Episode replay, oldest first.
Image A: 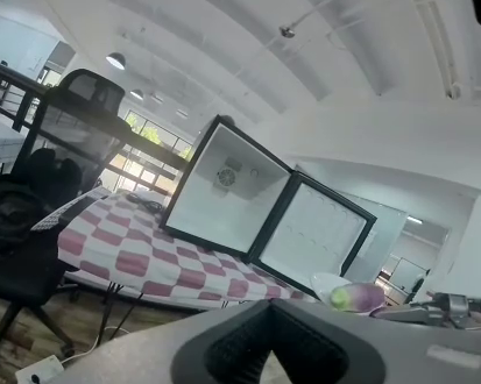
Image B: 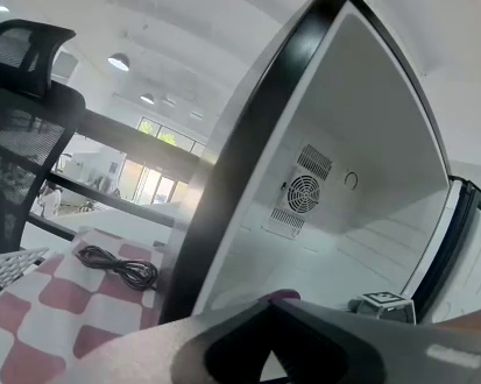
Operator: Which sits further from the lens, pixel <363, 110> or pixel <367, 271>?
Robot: That would be pixel <367, 271>.
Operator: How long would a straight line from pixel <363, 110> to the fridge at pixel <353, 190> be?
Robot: Estimated: 0.25m.
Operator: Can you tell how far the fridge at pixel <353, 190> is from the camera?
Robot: It's about 0.40m away.
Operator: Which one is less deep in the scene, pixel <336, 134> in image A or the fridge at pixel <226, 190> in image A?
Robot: It looks like the fridge at pixel <226, 190> in image A is nearer.
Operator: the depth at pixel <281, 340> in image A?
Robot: It's about 0.08m away.
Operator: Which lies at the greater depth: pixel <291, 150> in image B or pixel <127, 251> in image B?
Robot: Pixel <127, 251> in image B.
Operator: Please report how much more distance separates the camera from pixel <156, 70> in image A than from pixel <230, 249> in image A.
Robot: About 3.27m further away.
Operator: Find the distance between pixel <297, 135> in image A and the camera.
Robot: That's 3.87m.
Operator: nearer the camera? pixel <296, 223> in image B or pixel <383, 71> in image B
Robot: Closer: pixel <383, 71> in image B
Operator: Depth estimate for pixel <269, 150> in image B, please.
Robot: Somewhere near 0.11m.
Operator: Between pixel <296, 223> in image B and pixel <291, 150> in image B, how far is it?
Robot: About 0.16m.
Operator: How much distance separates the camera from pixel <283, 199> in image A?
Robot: Maybe 0.76m.
